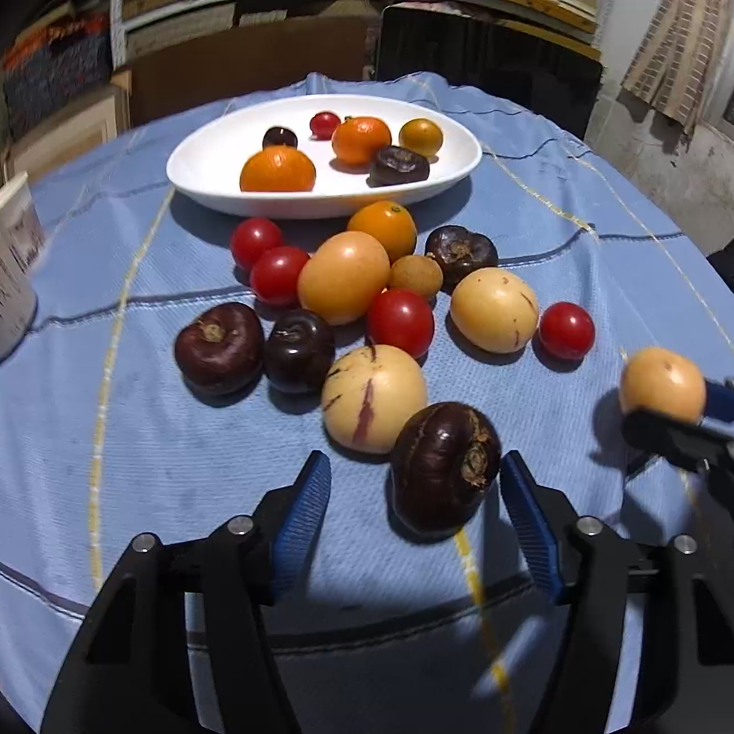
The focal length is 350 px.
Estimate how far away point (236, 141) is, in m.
0.243
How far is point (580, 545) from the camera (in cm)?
7.0
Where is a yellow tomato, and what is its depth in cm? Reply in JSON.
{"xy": [348, 271], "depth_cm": 13.6}
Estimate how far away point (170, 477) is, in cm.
11.2
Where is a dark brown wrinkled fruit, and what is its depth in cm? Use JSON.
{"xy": [445, 457], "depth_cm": 10.3}
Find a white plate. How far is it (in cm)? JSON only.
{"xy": [204, 166], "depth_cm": 21.1}
